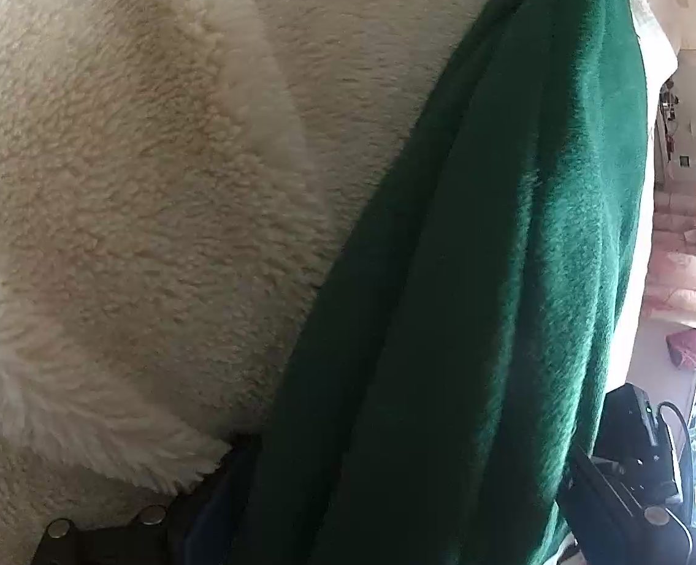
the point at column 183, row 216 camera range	7.3 centimetres
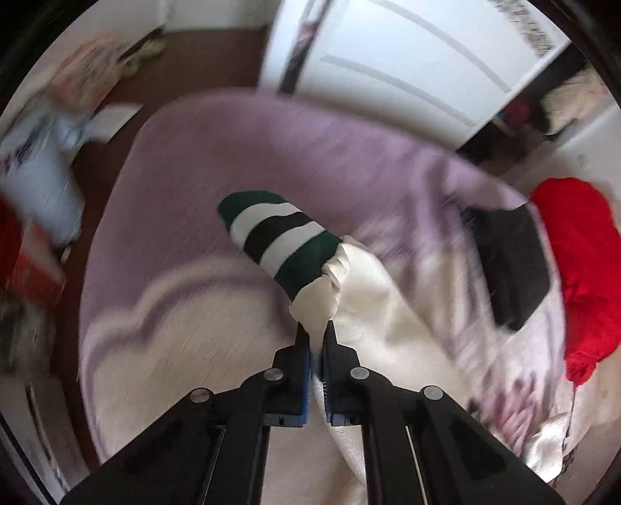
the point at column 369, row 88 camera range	60.5 centimetres
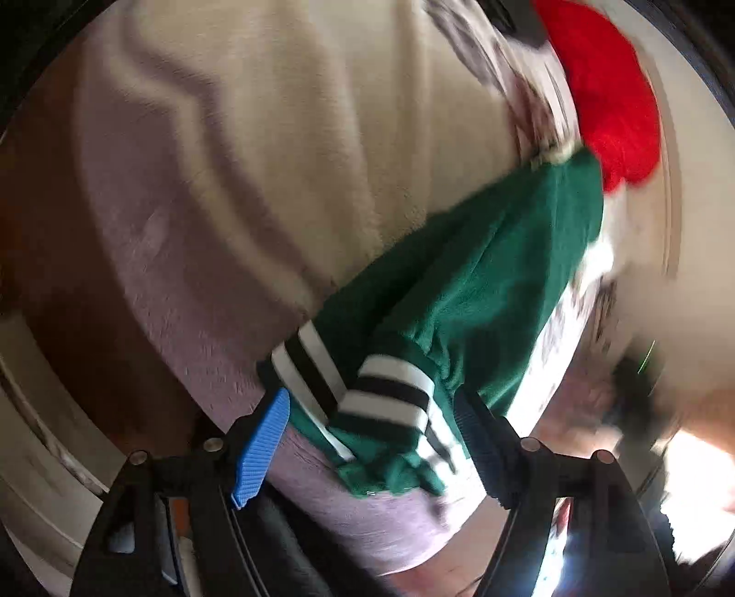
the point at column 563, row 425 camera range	125.7 centimetres
